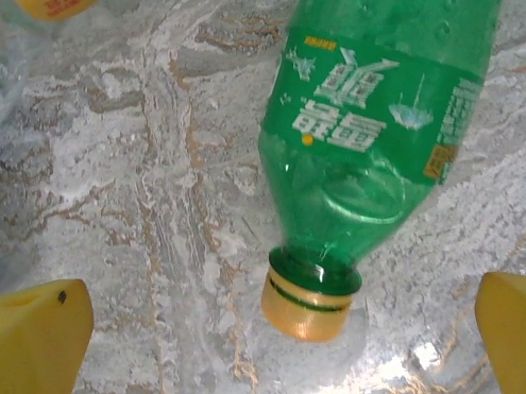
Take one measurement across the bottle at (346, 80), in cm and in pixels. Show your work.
Physical size ≈ 5.3 cm
Opposite edges: (281, 56), (466, 126)
Size in pixels = √((466 − 281)² + (126 − 56)²) = 198 px
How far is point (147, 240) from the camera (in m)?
0.180
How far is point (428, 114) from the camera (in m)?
0.103
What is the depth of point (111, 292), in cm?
18.5
